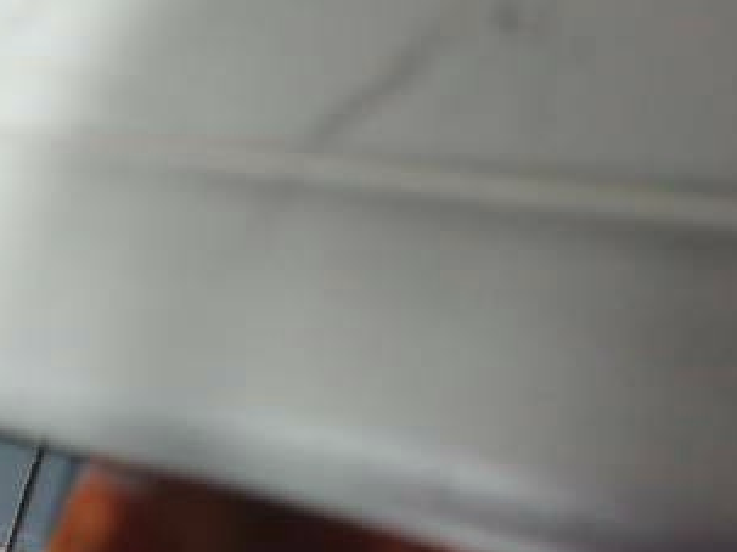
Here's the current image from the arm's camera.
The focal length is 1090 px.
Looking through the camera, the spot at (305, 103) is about 5.6 centimeters away.
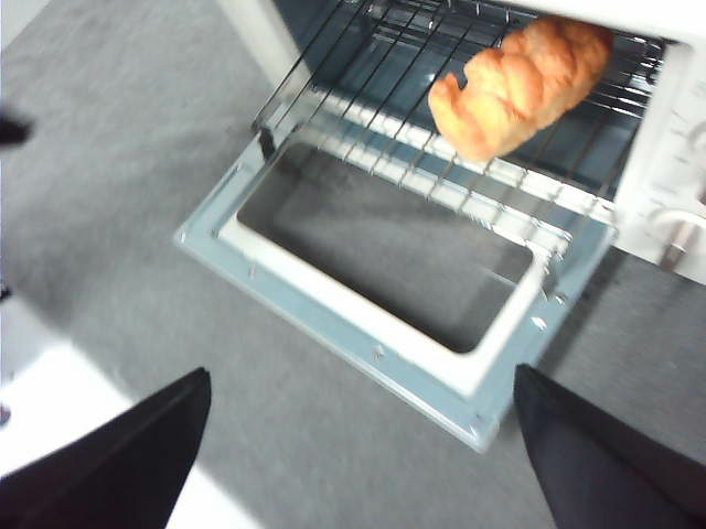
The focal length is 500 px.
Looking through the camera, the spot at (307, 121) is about 45.6 centimeters away.
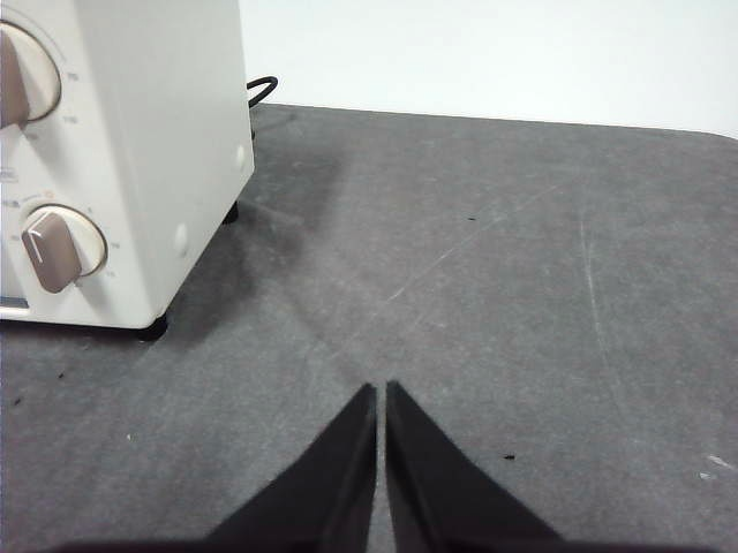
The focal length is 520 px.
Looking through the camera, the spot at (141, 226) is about 24.1 centimeters away.
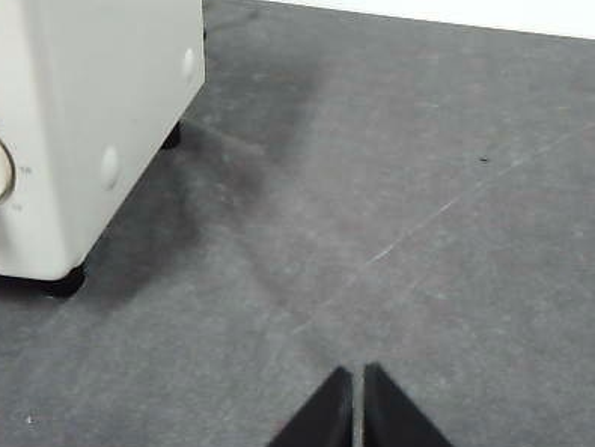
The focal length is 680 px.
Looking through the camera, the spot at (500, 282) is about 32.9 centimeters away.
